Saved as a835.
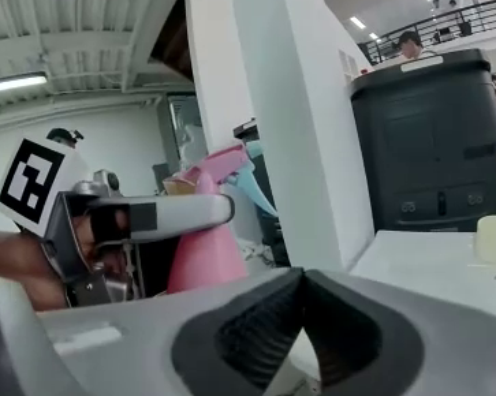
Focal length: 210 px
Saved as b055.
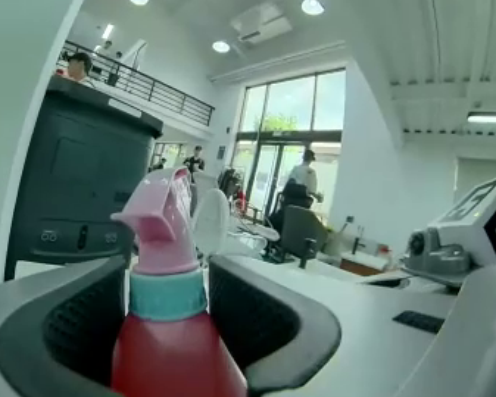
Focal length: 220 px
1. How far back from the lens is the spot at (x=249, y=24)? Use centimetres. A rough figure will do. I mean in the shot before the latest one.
approximately 49cm
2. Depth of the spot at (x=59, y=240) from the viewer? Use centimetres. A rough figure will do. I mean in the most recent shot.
approximately 53cm
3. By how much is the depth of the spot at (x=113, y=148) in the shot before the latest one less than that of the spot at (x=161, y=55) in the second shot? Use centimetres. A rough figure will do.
171cm
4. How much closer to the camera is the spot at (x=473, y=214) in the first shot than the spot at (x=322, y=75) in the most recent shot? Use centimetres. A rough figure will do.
479cm
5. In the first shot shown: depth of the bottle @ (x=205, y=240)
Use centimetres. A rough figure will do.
approximately 16cm
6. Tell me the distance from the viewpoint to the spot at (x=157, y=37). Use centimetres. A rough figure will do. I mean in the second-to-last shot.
approximately 191cm
